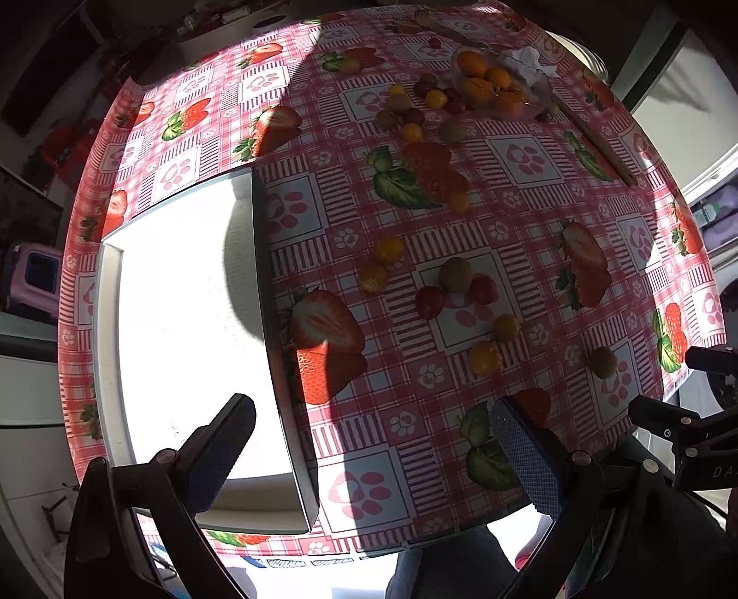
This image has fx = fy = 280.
the spot at (256, 505) range from camera:
0.179m
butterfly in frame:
NO
pixel of the strawberry-print tablecloth:
(526, 157)
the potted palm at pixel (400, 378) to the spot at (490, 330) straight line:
can't see any potted palm
white tray in frame:
YES
the spot at (221, 186) depth:
0.207m
